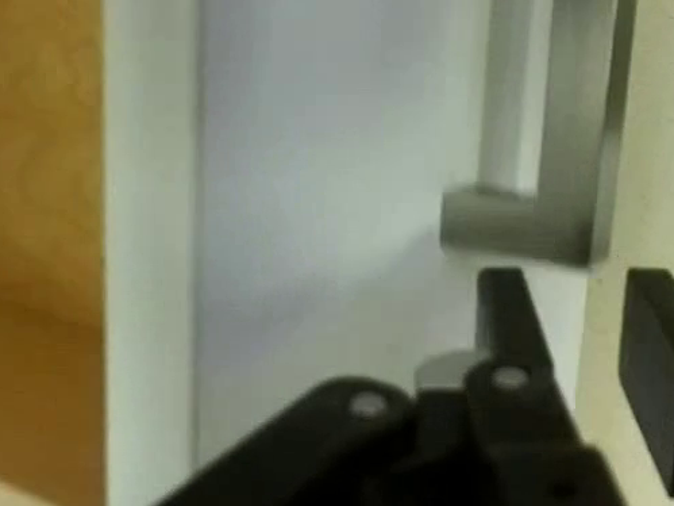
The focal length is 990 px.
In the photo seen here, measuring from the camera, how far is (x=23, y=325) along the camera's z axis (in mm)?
345

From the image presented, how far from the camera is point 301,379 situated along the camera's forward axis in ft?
0.532

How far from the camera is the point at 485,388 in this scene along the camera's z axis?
125 millimetres

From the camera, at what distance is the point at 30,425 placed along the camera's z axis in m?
0.276

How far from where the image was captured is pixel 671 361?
13.4cm

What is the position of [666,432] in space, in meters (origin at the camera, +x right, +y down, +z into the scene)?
(0.047, 0.025, 0.138)

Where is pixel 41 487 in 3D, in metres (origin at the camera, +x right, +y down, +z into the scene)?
(-0.071, 0.056, 0.243)

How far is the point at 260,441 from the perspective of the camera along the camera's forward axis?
11.4 centimetres

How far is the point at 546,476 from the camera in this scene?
0.099m

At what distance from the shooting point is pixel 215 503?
4.05 inches

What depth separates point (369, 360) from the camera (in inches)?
6.86
